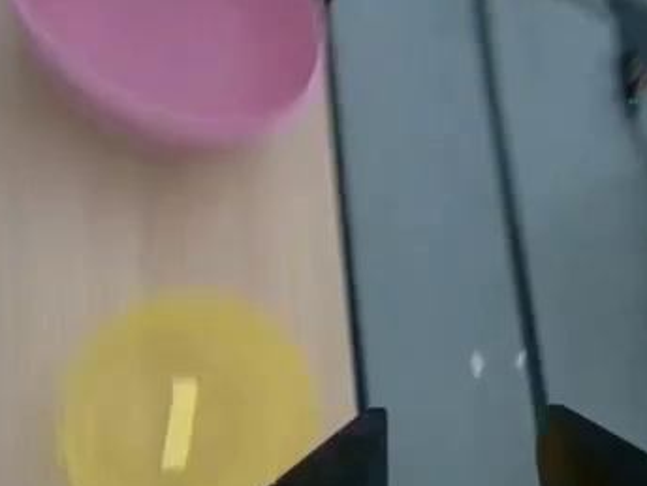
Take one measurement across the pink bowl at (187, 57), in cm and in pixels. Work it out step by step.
Real size: about 12.1 cm
Edge pixels: (49, 64), (318, 64)
Size in pixels = 318 - 49 = 269 px
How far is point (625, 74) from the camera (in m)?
2.393
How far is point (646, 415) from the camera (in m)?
2.021
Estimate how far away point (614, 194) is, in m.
2.193
